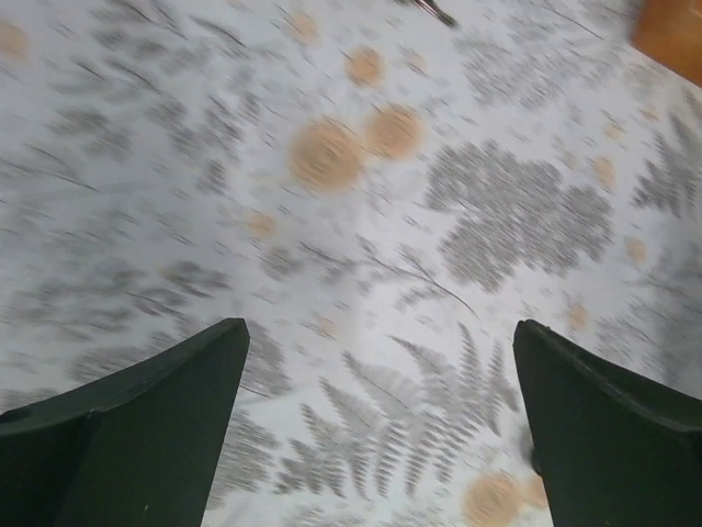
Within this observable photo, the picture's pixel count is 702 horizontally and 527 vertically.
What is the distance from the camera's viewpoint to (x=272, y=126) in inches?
10.05

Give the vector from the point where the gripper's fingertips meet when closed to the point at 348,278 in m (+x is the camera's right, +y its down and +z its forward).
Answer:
(-0.011, -0.012, 0.119)

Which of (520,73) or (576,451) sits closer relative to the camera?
(576,451)

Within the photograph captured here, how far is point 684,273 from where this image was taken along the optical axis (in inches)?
12.18

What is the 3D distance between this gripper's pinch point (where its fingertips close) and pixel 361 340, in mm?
125

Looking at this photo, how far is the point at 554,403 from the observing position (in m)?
0.111

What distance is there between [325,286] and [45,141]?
15.3 cm

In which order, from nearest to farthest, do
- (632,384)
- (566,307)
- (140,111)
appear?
(632,384) < (140,111) < (566,307)

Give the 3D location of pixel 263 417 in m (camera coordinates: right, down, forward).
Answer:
(-0.048, 0.085, 0.264)

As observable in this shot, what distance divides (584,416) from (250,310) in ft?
0.638

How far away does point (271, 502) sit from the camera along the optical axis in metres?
0.268

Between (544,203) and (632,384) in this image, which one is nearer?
(632,384)

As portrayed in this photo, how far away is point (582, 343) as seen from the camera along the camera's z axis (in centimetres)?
29.8

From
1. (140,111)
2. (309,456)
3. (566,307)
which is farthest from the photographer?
(566,307)

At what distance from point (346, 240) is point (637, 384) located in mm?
191

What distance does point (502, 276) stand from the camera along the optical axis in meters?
0.284

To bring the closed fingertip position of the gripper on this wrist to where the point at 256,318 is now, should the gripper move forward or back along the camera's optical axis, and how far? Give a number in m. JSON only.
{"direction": "forward", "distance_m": 0.111}

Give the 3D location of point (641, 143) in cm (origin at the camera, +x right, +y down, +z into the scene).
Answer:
(19.2, -8.0, 29.7)

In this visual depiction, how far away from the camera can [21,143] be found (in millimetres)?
236

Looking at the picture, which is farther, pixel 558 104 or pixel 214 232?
pixel 558 104

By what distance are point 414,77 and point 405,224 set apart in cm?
8.4

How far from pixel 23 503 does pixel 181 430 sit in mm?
44

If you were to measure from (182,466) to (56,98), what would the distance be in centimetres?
20.9

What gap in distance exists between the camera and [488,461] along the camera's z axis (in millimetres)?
291

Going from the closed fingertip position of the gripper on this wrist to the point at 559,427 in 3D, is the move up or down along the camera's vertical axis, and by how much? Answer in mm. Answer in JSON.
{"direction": "down", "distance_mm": 18}

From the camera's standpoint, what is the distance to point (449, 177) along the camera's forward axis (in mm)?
274

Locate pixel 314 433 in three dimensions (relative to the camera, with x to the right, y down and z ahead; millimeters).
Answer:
(-21, 97, 270)
